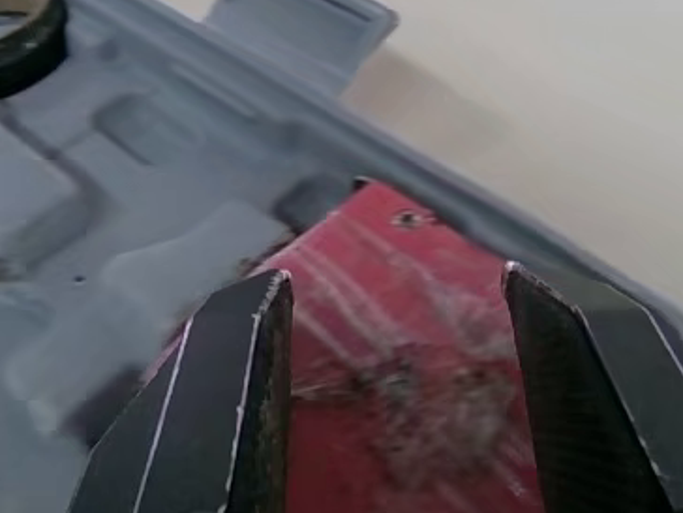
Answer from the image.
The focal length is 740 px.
Operator: Please tell me the depth of the point located at (409, 421) as seen from the camera.
Robot: Approximately 10.0 centimeters
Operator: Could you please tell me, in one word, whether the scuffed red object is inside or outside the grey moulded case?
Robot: Inside
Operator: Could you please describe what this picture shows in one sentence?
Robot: A gripper's two dark jaws are positioned on either side of a scuffed, worn red object lying in a grey moulded plastic case, with a pale surface beyond it.
Operator: I need the actual distance from the point located at (409, 421) to pixel (151, 160), not the on-screen one.
Robot: Approximately 8.5 centimeters
Operator: In this picture, how far from the camera is pixel (306, 307)?
Robot: Approximately 11.2 centimeters
Operator: what is distance of pixel (151, 160) to the camera
Robot: Approximately 15.5 centimeters
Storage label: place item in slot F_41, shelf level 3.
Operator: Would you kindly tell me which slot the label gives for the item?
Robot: The label gives slot F_41 for the item.
